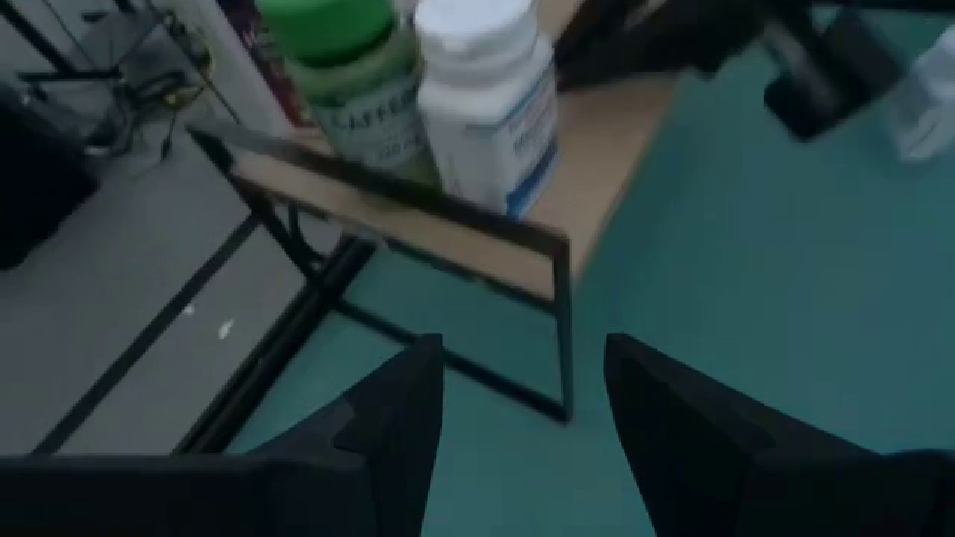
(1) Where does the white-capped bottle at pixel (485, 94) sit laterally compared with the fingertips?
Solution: left 0.9 cm
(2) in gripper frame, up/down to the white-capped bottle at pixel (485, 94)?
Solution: up 5.6 cm
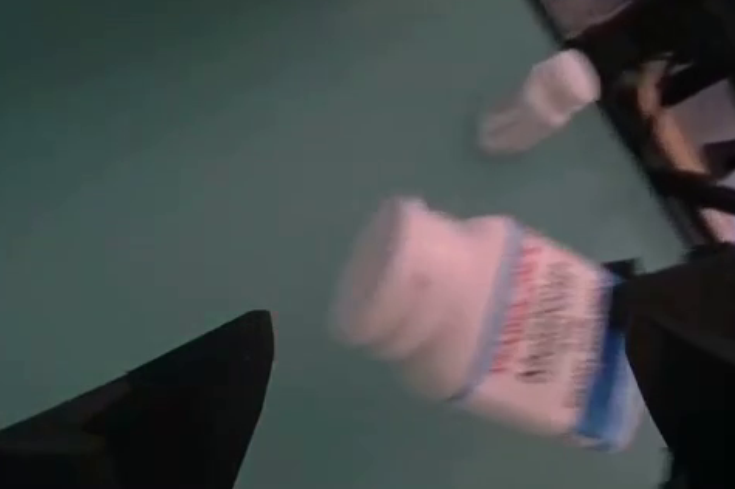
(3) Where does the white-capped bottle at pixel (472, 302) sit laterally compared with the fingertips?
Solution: right 0.7 cm
